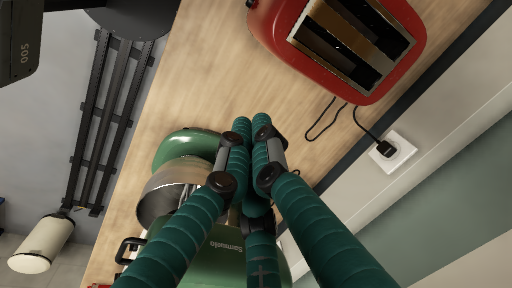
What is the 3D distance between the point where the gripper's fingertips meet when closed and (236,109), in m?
0.40

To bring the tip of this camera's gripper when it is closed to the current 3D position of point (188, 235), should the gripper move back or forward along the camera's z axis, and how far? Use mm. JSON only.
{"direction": "back", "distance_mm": 93}

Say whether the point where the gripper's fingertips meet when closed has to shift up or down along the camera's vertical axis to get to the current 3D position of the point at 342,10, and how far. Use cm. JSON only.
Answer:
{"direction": "up", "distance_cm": 21.4}

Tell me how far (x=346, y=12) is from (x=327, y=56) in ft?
0.24

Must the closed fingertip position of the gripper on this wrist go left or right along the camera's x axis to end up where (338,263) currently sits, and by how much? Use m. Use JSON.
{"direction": "right", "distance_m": 0.022}

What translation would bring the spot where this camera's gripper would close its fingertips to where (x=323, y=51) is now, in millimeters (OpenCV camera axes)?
(125, -160, 221)

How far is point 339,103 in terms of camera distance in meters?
0.59

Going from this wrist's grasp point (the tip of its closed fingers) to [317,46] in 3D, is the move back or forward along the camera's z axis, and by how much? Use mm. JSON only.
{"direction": "forward", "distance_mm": 214}

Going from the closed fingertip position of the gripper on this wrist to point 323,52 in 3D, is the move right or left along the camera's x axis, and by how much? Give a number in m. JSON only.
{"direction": "right", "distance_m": 0.125}

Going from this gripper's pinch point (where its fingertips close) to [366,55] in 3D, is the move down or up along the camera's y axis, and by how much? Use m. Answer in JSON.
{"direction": "up", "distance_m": 0.129}

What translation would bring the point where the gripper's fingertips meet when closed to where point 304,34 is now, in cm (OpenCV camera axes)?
(8.6, -18.0, 20.0)

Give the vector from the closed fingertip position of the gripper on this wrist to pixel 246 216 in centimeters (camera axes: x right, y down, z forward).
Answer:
(-0.3, 4.6, -5.6)

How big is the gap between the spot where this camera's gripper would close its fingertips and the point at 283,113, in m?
0.43

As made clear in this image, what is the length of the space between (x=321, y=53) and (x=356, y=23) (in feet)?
0.24

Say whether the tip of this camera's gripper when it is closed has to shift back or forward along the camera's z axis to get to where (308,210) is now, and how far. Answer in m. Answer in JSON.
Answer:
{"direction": "back", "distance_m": 0.099}

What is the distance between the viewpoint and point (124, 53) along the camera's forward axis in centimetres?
117.8

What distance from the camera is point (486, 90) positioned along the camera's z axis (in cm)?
40.2

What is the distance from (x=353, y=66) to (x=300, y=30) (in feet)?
0.43

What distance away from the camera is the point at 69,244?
200.0cm

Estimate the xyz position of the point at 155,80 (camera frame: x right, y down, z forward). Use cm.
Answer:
(-23.0, -14.6, 48.8)
